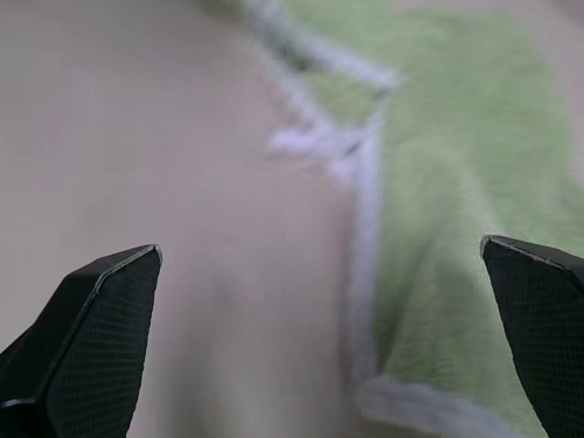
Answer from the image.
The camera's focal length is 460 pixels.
Next, the distance between pixel (425, 118) and pixel (528, 389). [centimeters] Return JSON. Answer: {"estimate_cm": 16.2}
In three-dimensional space, how far apart are pixel (425, 203) and pixel (292, 95), in centimeters? Return JSON. Answer: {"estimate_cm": 7.5}
Between pixel (424, 297) and pixel (292, 95), which is further from where the shot was taken? Return JSON. Answer: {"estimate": "pixel (292, 95)"}
Is pixel (425, 118) farther from the camera than pixel (412, 367), or is it the other way around? Return JSON. Answer: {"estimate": "pixel (425, 118)"}
Looking at this photo, what's the depth of pixel (528, 389), in centimeters? Return JSON. Answer: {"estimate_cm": 8.5}
Is the distance from the camera to pixel (425, 203) greater than the distance to pixel (537, 258)? Return JSON. Answer: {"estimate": true}
